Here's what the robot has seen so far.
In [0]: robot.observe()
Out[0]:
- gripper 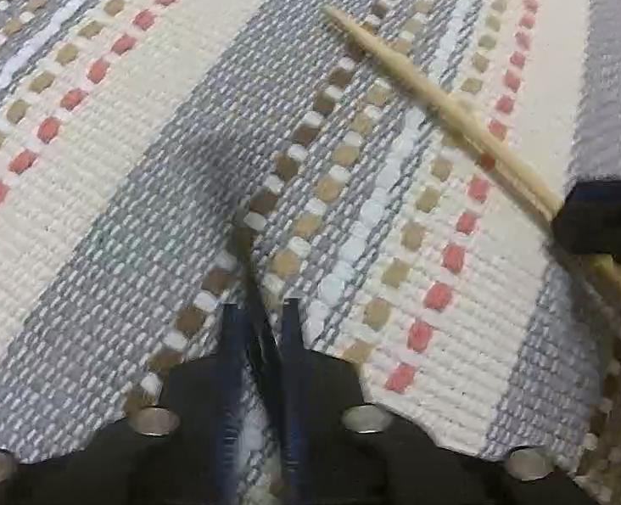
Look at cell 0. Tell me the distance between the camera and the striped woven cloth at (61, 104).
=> approx. 5.7 inches
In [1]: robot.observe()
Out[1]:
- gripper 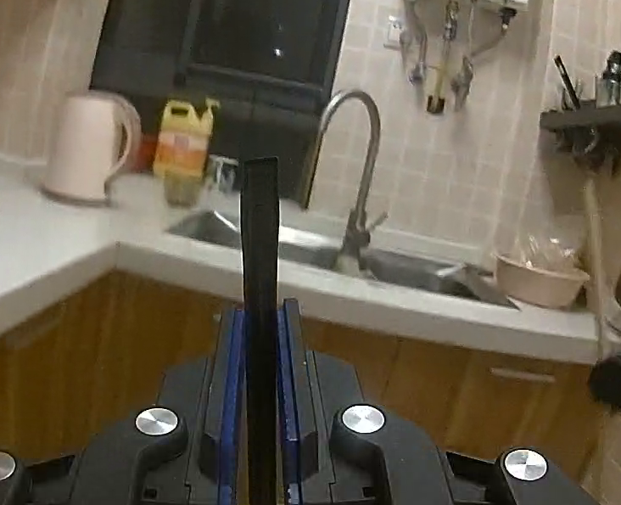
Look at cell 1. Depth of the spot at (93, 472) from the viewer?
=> approx. 2.7 inches
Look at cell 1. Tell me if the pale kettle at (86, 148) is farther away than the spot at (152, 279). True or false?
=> true
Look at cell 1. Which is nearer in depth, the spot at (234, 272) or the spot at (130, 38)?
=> the spot at (234, 272)
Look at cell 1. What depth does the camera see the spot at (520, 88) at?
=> approx. 52.5 inches
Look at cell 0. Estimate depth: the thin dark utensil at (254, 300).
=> approx. 5.4 inches
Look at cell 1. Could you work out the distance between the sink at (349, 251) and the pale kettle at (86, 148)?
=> approx. 25.4 inches
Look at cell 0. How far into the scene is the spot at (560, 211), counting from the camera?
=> approx. 6.1 inches
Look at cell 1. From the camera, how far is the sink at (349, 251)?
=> approx. 49.1 inches
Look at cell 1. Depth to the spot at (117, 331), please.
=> approx. 34.9 inches
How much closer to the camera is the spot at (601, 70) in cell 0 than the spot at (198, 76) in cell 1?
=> 48.0 inches
